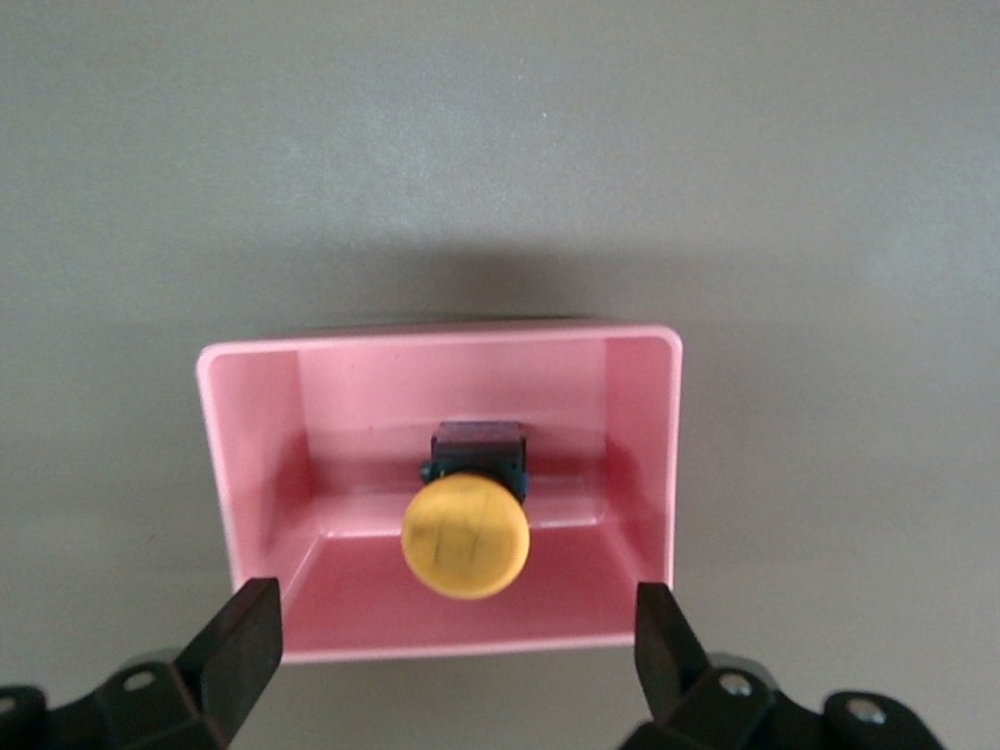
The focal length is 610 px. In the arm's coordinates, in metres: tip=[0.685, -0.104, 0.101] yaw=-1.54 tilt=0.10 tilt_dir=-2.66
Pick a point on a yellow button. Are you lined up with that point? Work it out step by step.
Yellow button: at (463, 522)
Spot straight below the gripper: (464, 562)
Error right in the image ≈ 0.000 m
Error up in the image ≈ 0.012 m
Image right, in the arm's axes = (cos(yaw), sin(yaw)) = (cos(-1.54), sin(-1.54)) = (0.031, -1.000)
Image up, in the arm's axes = (-sin(yaw), cos(yaw)) = (1.000, 0.031)
Move = error right * image right + error up * image up = 0.000 * (0.031, -1.000) + 0.012 * (1.000, 0.031) = (0.012, 0.000) m
Target = tip + move = (0.685, -0.104) + (0.012, 0.000) = (0.697, -0.104) m
Length of the move = sqrt(0.012^2 + 0.000^2) = 0.012 m
Lined up (within 0.02 m)? 0.012 < 0.02, so yes
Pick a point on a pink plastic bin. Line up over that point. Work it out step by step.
Pink plastic bin: at (321, 422)
Spot straight below the gripper: (464, 562)
Error right in the image ≈ -0.060 m
Error up in the image ≈ 0.023 m
Image right, in the arm's axes = (cos(yaw), sin(yaw)) = (cos(-1.54), sin(-1.54)) = (0.031, -1.000)
Image up, in the arm's axes = (-sin(yaw), cos(yaw)) = (1.000, 0.031)
Move = error right * image right + error up * image up = -0.060 * (0.031, -1.000) + 0.023 * (1.000, 0.031) = (0.021, 0.061) m
Target = tip + move = (0.685, -0.104) + (0.021, 0.061) = (0.706, -0.043) m
Length of the move = sqrt(0.021^2 + 0.061^2) = 0.065 m
Lined up before moving (within 0.02 m)? 0.065 >= 0.02, so no
